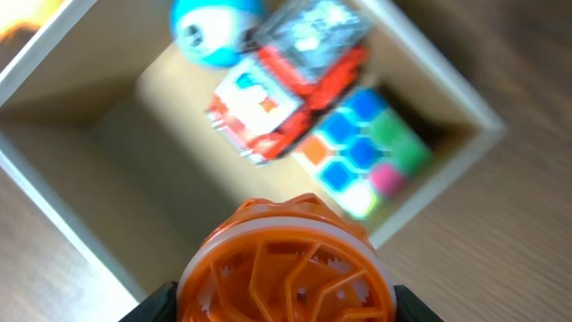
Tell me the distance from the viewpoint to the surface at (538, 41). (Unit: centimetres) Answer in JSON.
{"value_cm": 25.9}
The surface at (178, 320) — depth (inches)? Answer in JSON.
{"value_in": 3.1}
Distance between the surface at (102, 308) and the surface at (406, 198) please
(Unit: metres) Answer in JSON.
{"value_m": 0.248}
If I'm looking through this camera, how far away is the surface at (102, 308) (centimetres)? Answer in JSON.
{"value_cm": 28.9}
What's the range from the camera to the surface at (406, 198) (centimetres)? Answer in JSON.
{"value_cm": 20.7}
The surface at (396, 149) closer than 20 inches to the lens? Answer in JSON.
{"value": true}
